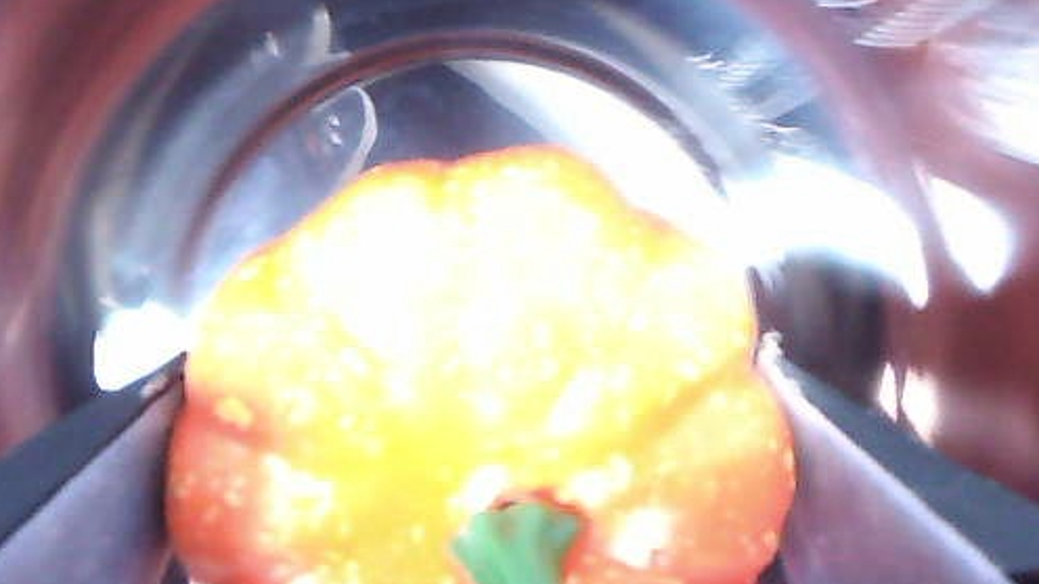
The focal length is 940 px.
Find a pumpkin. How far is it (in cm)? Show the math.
Location: (480, 407)
Endpoints: (177, 422), (784, 422)
Apparent span = 784 - 177 = 607 px
Physical span ≈ 6.4 cm
Distance from the camera = focal length · physical span / apparent span = 940 · 6.4 / 607 = 9.9 cm
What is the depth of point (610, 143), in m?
0.19
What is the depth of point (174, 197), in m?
0.17
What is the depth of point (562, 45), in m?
0.19
